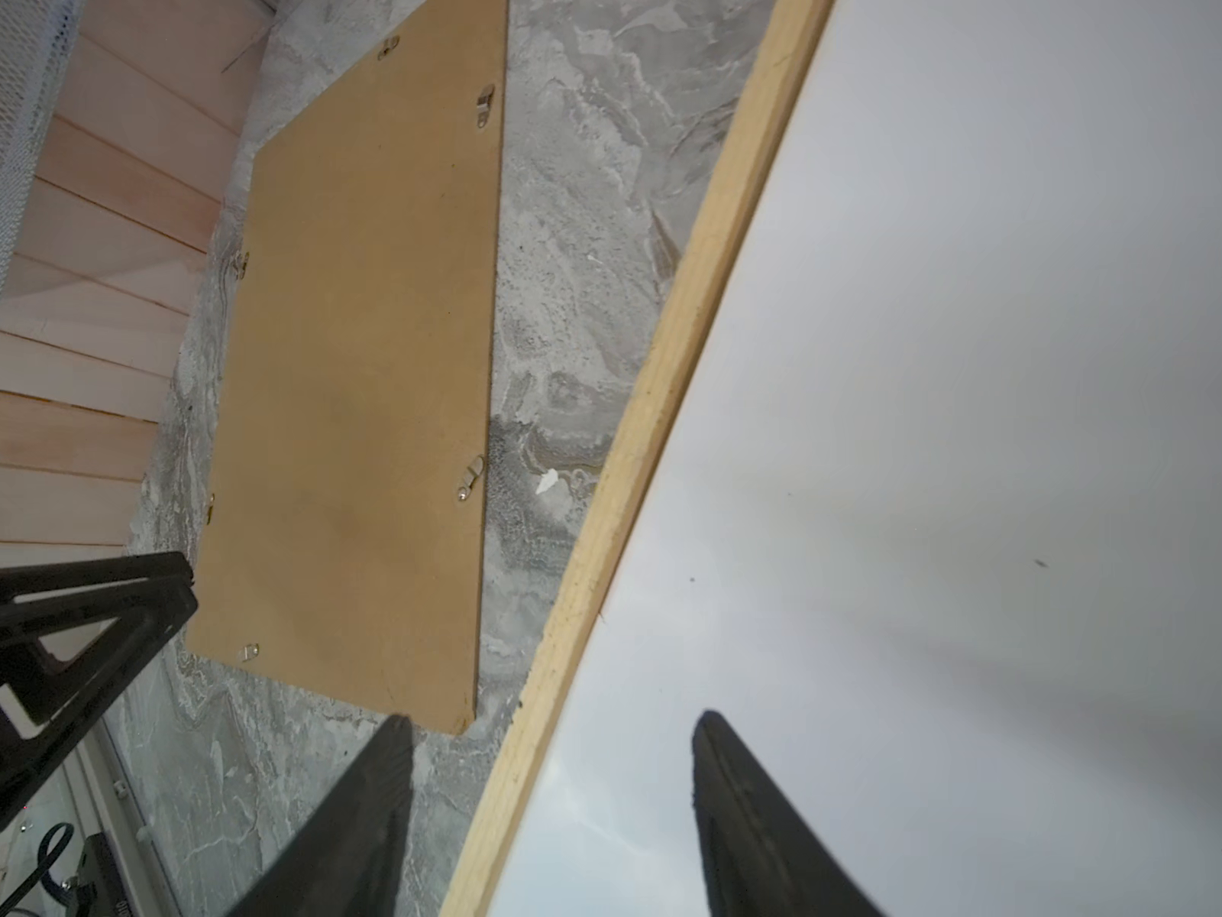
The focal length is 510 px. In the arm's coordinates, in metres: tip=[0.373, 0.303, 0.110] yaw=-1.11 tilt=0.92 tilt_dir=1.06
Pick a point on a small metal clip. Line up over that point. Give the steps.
Small metal clip: at (476, 466)
Where the gripper would land: (717, 674)
Error right in the image ≈ -0.108 m
Error up in the image ≈ 0.080 m
Image right, in the arm's axes = (cos(yaw), sin(yaw)) = (cos(-1.11), sin(-1.11)) = (0.445, -0.896)
Image up, in the arm's axes = (-sin(yaw), cos(yaw)) = (0.896, 0.445)
Move = error right × image right + error up × image up = -0.108 × (0.445, -0.896) + 0.080 × (0.896, 0.445) = (0.024, 0.132) m
New position = tip + move = (0.373, 0.303) + (0.024, 0.132) = (0.397, 0.435) m
Distance to move = √(0.024² + 0.132²) = 0.134 m
Lined up before moving (within 0.02 m)? 0.134 ≥ 0.02, so no
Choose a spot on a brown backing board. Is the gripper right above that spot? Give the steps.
Brown backing board: at (344, 536)
Where the gripper would land: (717, 674)
Error right in the image ≈ -0.213 m
Error up in the image ≈ 0.055 m
Image right, in the arm's axes = (cos(yaw), sin(yaw)) = (cos(-1.11), sin(-1.11)) = (0.445, -0.896)
Image up, in the arm's axes = (-sin(yaw), cos(yaw)) = (0.896, 0.445)
Move = error right × image right + error up × image up = -0.213 × (0.445, -0.896) + 0.055 × (0.896, 0.445) = (-0.046, 0.215) m
New position = tip + move = (0.373, 0.303) + (-0.046, 0.215) = (0.327, 0.518) m
Distance to move = √((-0.046)² + 0.215²) = 0.220 m
Lined up (within 0.02 m)? 0.220 ≥ 0.02, so no
